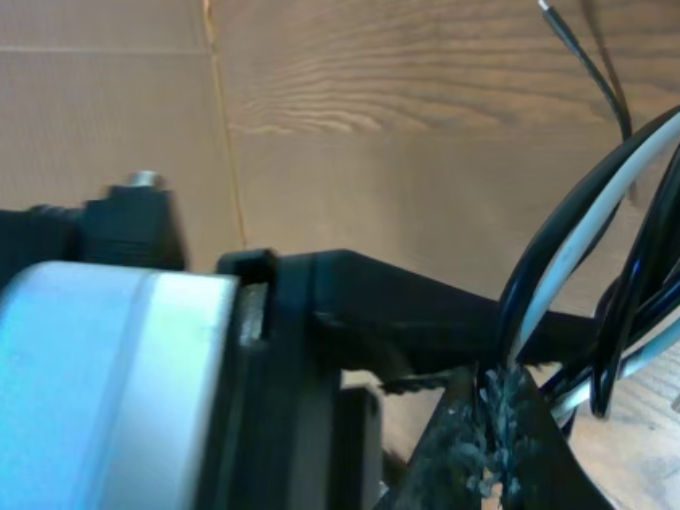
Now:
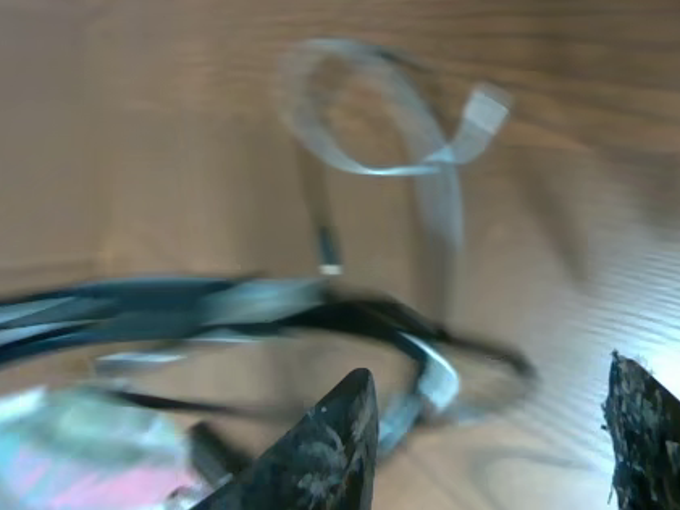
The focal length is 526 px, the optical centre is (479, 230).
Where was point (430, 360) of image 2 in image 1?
hidden
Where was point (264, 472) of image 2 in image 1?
on the gripper
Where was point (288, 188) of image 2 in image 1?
[414, 194]
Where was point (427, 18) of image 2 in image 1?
out of view
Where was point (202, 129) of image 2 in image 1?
[323, 145]
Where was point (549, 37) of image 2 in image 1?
out of view
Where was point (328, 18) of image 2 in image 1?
[440, 14]
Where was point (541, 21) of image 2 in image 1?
out of view
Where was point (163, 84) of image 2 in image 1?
[282, 106]
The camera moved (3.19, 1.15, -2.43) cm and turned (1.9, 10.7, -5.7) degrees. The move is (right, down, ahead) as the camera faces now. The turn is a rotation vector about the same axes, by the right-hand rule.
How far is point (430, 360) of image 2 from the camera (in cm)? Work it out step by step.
In image 1: hidden, so can't triangulate
Depth ≈ 37.5 cm
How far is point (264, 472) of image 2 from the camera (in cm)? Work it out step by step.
In image 1: it moves with the camera, so can't triangulate
Depth ≈ 6.3 cm
